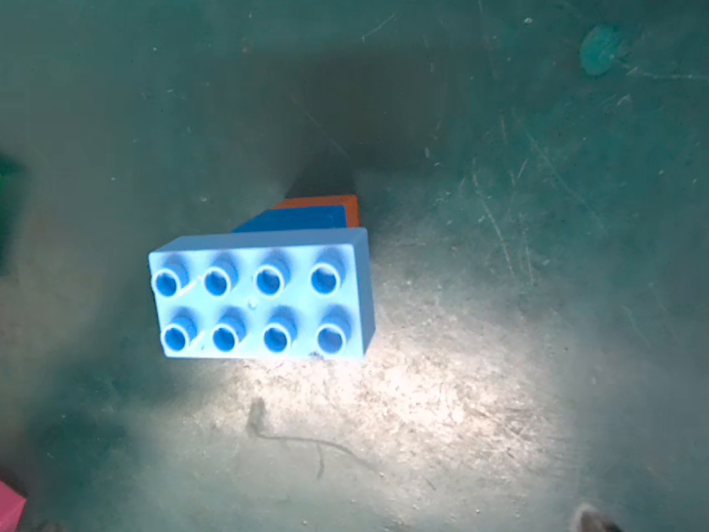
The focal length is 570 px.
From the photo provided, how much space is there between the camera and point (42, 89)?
25.2 centimetres

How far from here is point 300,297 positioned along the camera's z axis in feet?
0.528

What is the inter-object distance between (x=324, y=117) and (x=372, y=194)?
35 millimetres

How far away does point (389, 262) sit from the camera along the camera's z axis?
23.7 centimetres

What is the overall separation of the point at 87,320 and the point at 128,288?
3.1 centimetres

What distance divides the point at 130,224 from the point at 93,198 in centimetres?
2.3

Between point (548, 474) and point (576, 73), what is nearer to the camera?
point (576, 73)

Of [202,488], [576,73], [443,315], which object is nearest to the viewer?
[576,73]

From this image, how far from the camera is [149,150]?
0.248 metres

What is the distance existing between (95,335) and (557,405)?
214mm

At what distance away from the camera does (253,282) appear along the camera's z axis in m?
0.158

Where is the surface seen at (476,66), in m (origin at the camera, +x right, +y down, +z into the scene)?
(0.044, -0.070, 0.213)

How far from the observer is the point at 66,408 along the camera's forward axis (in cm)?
29.2

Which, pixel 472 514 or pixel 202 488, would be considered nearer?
pixel 472 514

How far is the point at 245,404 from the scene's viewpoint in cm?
26.8

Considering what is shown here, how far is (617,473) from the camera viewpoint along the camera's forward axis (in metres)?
0.240

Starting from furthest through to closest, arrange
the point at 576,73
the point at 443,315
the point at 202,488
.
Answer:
the point at 202,488, the point at 443,315, the point at 576,73

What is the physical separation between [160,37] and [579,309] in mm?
200

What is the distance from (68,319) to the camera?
27.9cm

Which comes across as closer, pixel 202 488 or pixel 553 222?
pixel 553 222

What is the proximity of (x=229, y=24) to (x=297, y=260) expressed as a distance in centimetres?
12.0

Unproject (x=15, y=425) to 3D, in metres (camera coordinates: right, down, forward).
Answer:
(-0.188, 0.082, 0.302)

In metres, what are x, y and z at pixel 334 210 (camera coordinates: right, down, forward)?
(-0.008, -0.020, 0.212)
